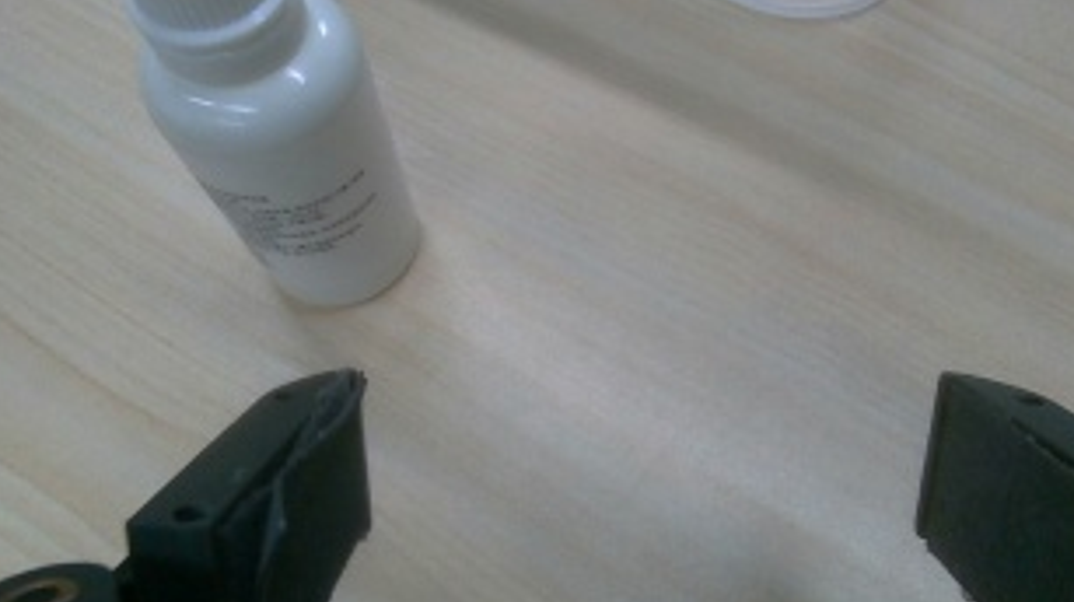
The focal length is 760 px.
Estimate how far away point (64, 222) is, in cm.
15.2
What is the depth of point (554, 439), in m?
0.136
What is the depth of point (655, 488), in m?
0.133
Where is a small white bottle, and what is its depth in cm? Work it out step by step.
Pixel: (257, 82)
Edges: (169, 142), (369, 78)
Apparent size = √((369 - 169)² + (142 - 78)²) = 210 px
Real size ≈ 2.8 cm
Distance = focal length · real size / apparent size = 760 · 2.8 / 210 = 10.1 cm
